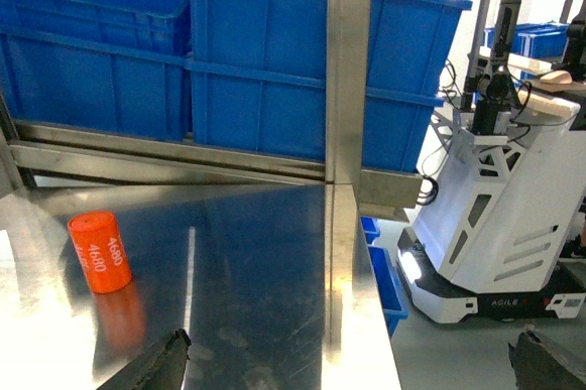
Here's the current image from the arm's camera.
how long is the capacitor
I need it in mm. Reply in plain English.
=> Measured along its longest side, the capacitor is about 93 millimetres.
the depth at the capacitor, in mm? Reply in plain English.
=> Along the camera's viewing axis, the capacitor is 434 millimetres out.
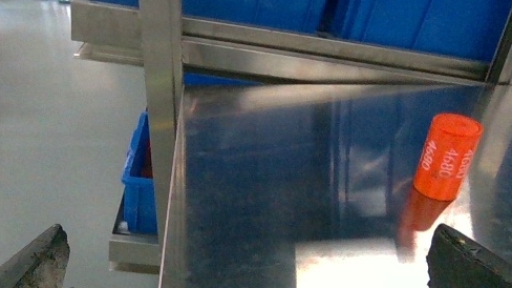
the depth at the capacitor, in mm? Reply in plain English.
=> Along the camera's viewing axis, the capacitor is 430 millimetres out.
